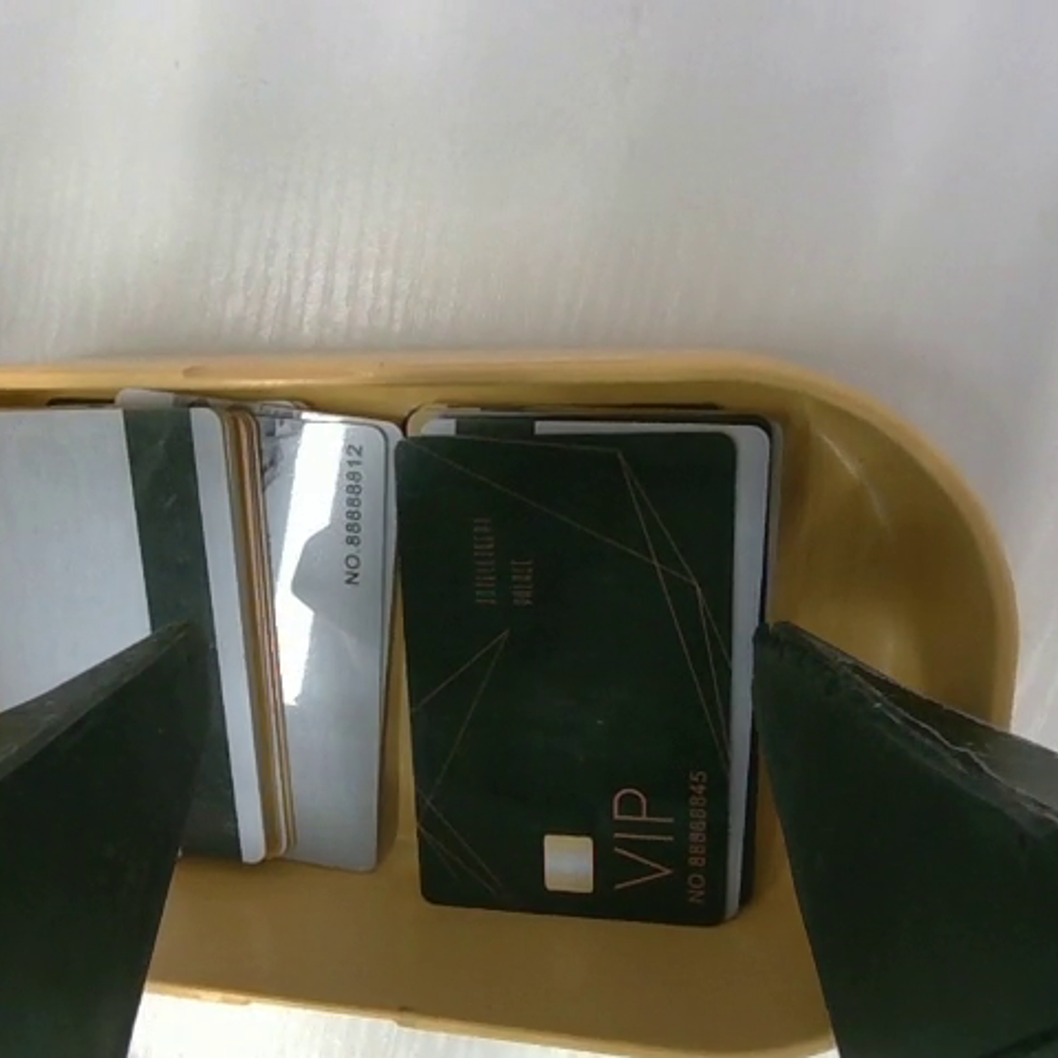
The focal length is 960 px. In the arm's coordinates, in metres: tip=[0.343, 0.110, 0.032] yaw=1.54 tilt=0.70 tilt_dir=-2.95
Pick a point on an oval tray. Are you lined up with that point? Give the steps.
Oval tray: at (375, 375)
Where the gripper would land, going straight down: (485, 625)
Error right in the picture ≈ -0.018 m
Error up in the picture ≈ 0.040 m
Picture right, in the arm's axes = (cos(yaw), sin(yaw)) = (cos(1.54), sin(1.54)) = (0.031, 1.000)
Picture up, in the arm's axes = (-sin(yaw), cos(yaw)) = (-1.000, 0.031)
Move = error right × picture right + error up × picture up = -0.018 × (0.031, 1.000) + 0.040 × (-1.000, 0.031) = (-0.041, -0.017) m
New position = tip + move = (0.343, 0.110) + (-0.041, -0.017) = (0.302, 0.093) m
Distance to move = √((-0.041)² + (-0.017)²) = 0.044 m
Lined up (within 0.02 m)? 0.044 ≥ 0.02, so no
